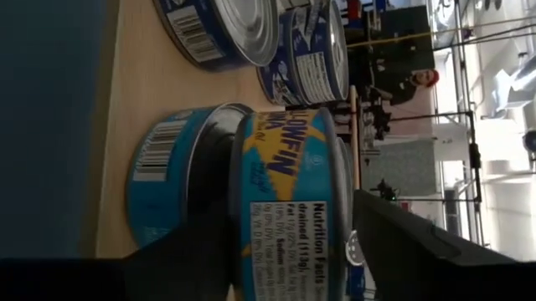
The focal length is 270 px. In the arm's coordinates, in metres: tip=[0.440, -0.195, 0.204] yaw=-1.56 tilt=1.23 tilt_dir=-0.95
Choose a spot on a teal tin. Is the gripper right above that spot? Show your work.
Teal tin: pixel (289, 212)
Spot straight below the gripper: (167, 200)
Error right in the picture: about -0.025 m, after correcting for the viewing angle (in raw pixels, the point is right of the landing spot)
Error up in the picture: about -0.006 m
Picture right, in the arm's axes = (cos(yaw), sin(yaw)) = (cos(-1.56), sin(-1.56)) = (0.011, -1.000)
Picture up, in the arm's axes = (-sin(yaw), cos(yaw)) = (1.000, 0.011)
Move = error right * picture right + error up * picture up = -0.025 * (0.011, -1.000) + (-0.006) * (1.000, 0.011) = (-0.006, 0.025) m
New position = tip + move = (0.440, -0.195) + (-0.006, 0.025) = (0.434, -0.170) m
Length of the move = sqrt((-0.006)^2 + 0.025^2) = 0.026 m
Lined up (within 0.02 m)? 0.026 >= 0.02, so no
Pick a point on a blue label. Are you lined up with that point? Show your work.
Blue label: pixel (190, 15)
Spot straight below the gripper: (167, 200)
Error right in the picture: about -0.018 m, after correcting for the viewing angle (in raw pixels, the point is right of the landing spot)
Error up in the picture: about 0.085 m
Picture right, in the arm's axes = (cos(yaw), sin(yaw)) = (cos(-1.56), sin(-1.56)) = (0.011, -1.000)
Picture up, in the arm's axes = (-sin(yaw), cos(yaw)) = (1.000, 0.011)
Move = error right * picture right + error up * picture up = -0.018 * (0.011, -1.000) + 0.085 * (1.000, 0.011) = (0.085, 0.019) m
New position = tip + move = (0.440, -0.195) + (0.085, 0.019) = (0.525, -0.176) m
Length of the move = sqrt(0.085^2 + 0.019^2) = 0.087 m
Lined up (within 0.02 m)? 0.087 >= 0.02, so no
